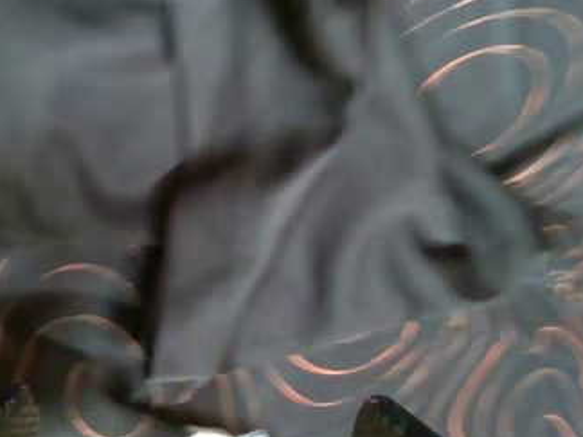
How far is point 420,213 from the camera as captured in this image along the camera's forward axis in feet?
0.66

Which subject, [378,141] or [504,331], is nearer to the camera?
[378,141]

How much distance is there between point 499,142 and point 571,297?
0.08m

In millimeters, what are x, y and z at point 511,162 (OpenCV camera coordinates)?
(73, -19, 210)

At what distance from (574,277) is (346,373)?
0.332 feet

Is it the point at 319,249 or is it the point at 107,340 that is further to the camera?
the point at 319,249

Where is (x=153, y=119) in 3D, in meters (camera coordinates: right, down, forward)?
(-0.036, -0.026, 0.150)

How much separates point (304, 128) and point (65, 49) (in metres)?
0.07

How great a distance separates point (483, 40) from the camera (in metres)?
0.19

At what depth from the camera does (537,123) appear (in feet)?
0.68

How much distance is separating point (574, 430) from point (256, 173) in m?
0.21

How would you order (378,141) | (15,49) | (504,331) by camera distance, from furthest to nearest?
(504,331)
(378,141)
(15,49)

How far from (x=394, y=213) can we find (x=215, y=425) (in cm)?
9.3

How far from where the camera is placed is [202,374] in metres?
0.19

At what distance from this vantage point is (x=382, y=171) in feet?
0.62

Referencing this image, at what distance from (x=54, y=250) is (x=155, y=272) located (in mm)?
30

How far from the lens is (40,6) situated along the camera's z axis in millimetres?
128

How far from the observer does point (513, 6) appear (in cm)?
18.8

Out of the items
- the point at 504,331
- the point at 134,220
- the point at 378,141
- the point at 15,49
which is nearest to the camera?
the point at 15,49

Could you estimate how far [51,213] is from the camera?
146mm

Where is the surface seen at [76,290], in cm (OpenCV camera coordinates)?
(-6.0, 2.0, 15.7)

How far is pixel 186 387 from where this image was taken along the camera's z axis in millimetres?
186

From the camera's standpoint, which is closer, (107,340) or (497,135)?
(107,340)
